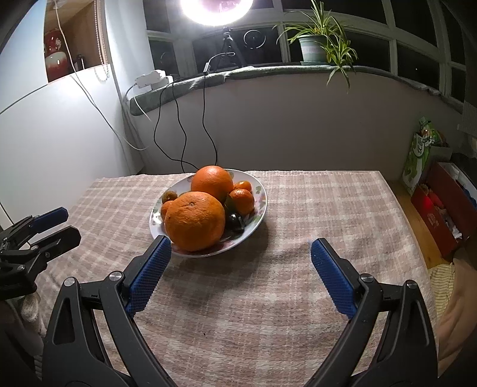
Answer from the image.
From the camera, how far is the fruit bowl at pixel <229, 241>? Spell it out.
Twenty-one centimetres.
Estimate, in the real 3D scene, the distance from the small orange fruit at pixel <244, 200> to the fruit bowl at pixel <229, 241>. Spell it out.
Six centimetres.
Does the small orange fruit at pixel <244, 200> surpass 5.1 centimetres in width?
No.
